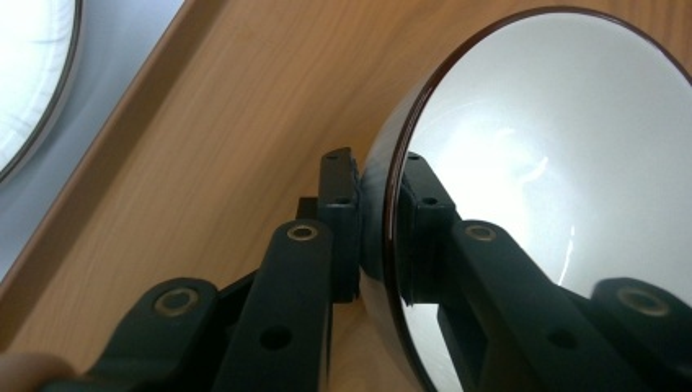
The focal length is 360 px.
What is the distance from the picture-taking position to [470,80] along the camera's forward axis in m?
0.105

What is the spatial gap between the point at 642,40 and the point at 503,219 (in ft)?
0.237

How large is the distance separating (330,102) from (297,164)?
29mm

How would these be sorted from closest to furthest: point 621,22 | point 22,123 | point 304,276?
point 304,276
point 621,22
point 22,123

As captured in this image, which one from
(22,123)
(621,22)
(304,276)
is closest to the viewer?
(304,276)

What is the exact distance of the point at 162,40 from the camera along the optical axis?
12.5 cm

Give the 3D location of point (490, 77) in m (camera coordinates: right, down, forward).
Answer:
(0.043, -0.035, 0.105)

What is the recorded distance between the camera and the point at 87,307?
0.413ft

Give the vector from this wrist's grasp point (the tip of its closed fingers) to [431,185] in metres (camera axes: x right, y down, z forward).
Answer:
(0.017, 0.002, -0.020)

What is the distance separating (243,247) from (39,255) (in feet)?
0.216

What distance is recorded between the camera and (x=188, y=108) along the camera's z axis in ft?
0.447

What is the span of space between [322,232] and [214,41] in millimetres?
104

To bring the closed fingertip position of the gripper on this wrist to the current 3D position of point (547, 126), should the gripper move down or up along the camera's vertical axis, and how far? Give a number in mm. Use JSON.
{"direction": "up", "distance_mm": 19}

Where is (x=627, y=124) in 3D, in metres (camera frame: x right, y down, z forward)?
(0.083, -0.021, 0.103)

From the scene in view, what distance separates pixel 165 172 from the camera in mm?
134

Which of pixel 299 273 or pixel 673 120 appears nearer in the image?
pixel 299 273

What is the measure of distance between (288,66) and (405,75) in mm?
50

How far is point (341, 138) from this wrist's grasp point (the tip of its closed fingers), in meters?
0.044

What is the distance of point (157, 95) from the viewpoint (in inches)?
5.15

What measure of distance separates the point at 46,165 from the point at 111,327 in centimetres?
6.4

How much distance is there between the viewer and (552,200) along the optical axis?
0.423 ft

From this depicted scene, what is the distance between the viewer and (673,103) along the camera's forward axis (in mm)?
94

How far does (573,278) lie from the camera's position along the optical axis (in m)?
0.137

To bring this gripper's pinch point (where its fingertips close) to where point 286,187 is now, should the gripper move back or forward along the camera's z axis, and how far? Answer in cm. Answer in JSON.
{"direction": "forward", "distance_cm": 3.4}

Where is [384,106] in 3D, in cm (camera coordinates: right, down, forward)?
(1.6, -3.8, 15.0)

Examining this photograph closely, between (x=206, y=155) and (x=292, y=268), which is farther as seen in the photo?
(x=206, y=155)
